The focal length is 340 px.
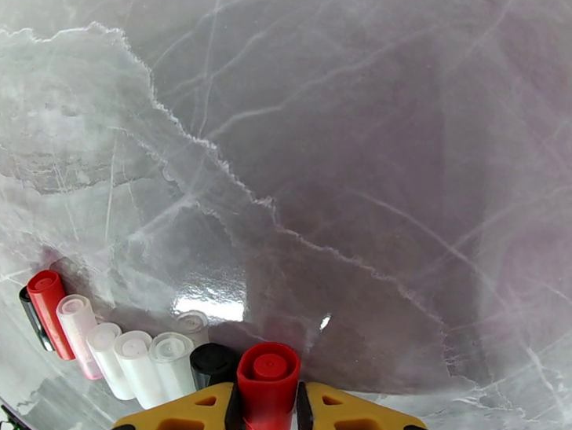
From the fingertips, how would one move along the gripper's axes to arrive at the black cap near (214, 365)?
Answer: Left by 18 mm, up by 8 mm, forward by 5 mm.
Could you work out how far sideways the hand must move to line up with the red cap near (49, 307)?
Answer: Left by 89 mm.
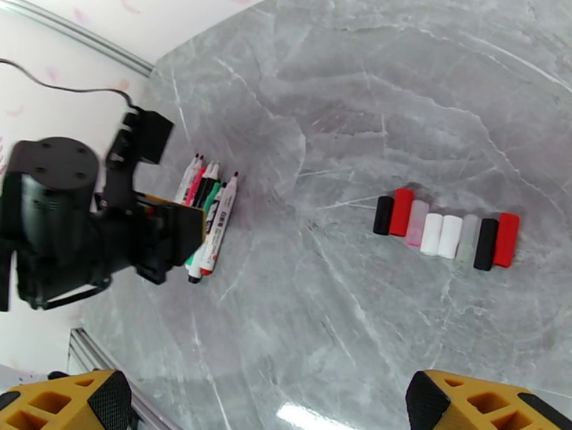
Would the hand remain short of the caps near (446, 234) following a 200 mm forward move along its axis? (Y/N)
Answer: N.
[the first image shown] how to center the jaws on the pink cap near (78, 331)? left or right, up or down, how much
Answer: Left by 75 mm, up by 0 mm.
